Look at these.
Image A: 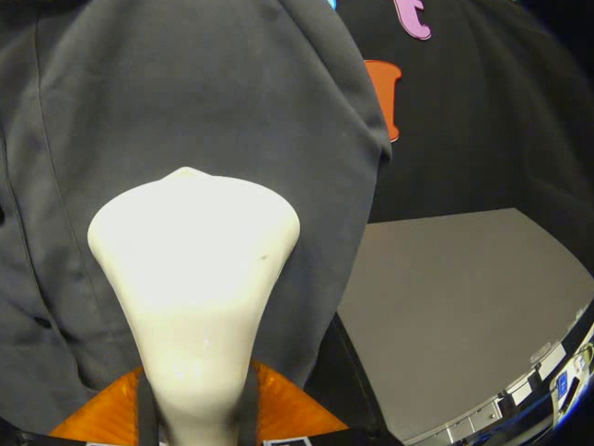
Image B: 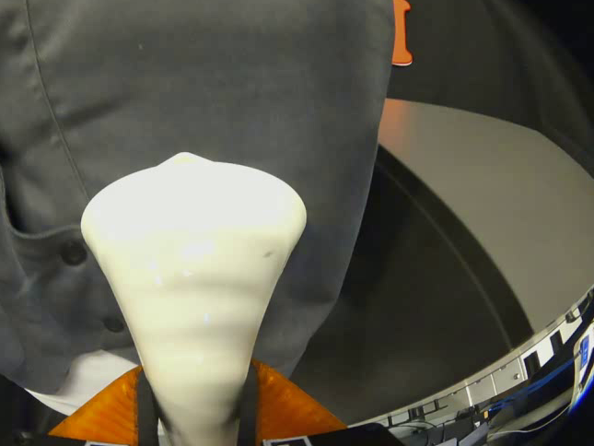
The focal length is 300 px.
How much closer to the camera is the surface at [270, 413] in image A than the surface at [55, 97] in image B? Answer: 21 mm
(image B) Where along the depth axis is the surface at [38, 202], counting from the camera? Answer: 123 mm
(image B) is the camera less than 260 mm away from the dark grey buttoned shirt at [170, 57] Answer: Yes
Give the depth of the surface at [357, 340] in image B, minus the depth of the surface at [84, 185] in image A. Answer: 61 mm
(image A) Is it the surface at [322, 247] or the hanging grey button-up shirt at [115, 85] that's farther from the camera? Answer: The surface at [322, 247]
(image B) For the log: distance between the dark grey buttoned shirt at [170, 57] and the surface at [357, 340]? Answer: 230 mm
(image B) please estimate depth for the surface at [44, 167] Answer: 120 mm
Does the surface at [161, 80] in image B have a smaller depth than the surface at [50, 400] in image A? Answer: Yes
